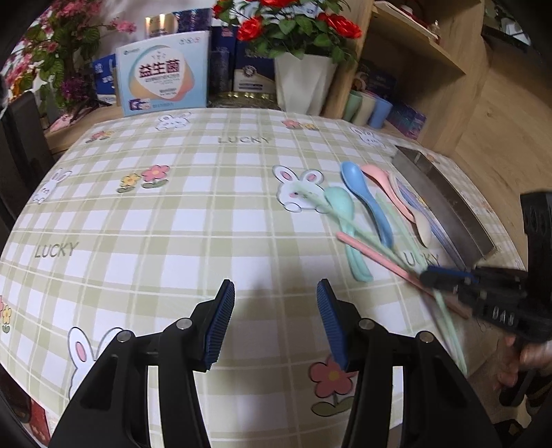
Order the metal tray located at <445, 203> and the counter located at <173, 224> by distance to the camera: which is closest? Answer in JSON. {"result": "counter"}
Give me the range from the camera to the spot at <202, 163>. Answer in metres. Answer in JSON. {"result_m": 0.29}
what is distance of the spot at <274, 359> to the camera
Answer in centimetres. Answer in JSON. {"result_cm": 14}
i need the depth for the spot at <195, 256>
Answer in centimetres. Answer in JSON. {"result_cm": 19}
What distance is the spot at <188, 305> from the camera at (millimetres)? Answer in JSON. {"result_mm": 160}
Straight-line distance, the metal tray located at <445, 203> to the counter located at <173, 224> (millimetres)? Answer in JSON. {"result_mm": 403}
